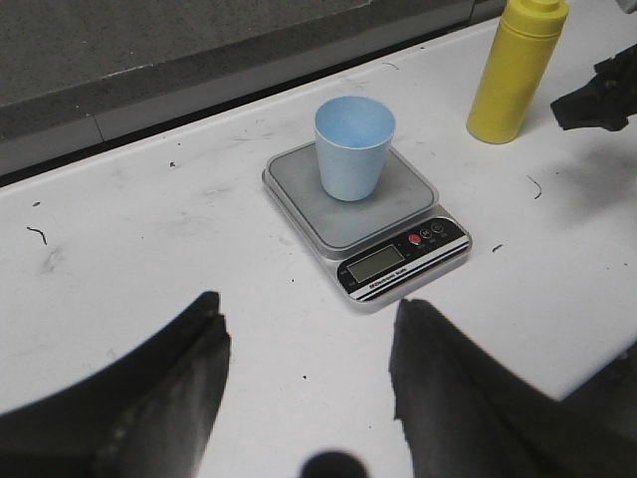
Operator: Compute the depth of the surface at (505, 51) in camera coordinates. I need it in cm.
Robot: 52.3 cm
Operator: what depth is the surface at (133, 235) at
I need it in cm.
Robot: 50.6 cm
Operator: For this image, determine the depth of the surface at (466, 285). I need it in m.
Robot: 0.474 m
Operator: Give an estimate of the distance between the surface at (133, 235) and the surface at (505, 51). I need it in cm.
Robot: 43.6 cm
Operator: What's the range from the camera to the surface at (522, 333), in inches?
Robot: 17.4 in
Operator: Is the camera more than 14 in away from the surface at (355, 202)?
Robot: yes
